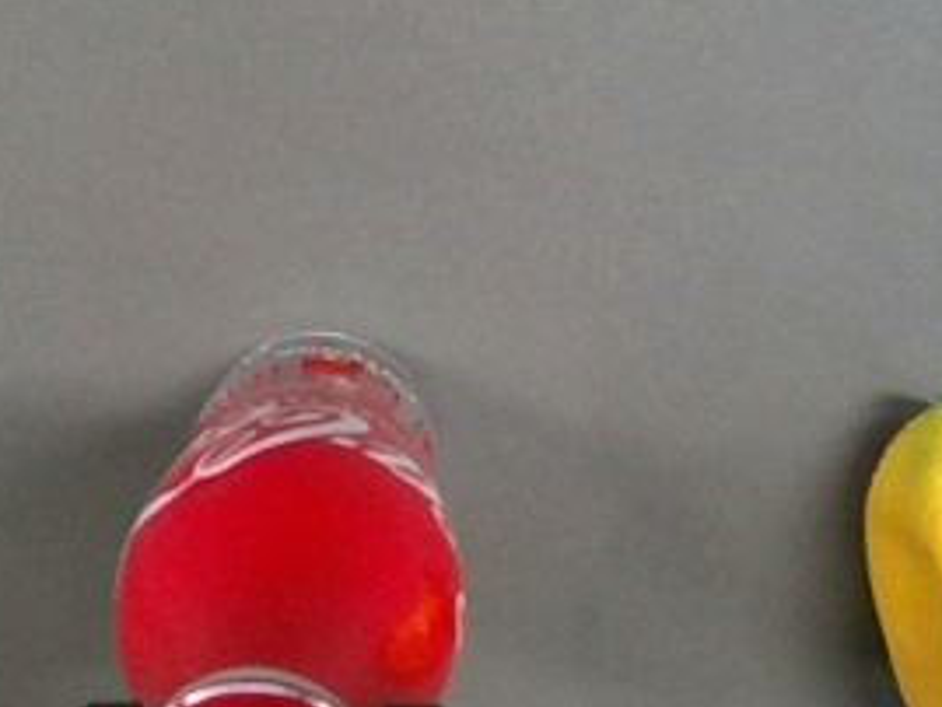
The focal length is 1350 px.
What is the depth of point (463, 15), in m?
0.294
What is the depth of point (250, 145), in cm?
29.8
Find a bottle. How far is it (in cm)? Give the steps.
Pixel: (292, 561)
Opposite edges: (124, 671), (443, 683)
Apparent span = sqrt((443 - 124)**2 + (683 - 671)**2) = 319 px
Actual span ~ 3.9 cm
Distance from the camera = focal length * actual span / apparent span = 1350 * 3.9 / 319 = 16.5 cm
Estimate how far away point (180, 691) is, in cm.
15.0
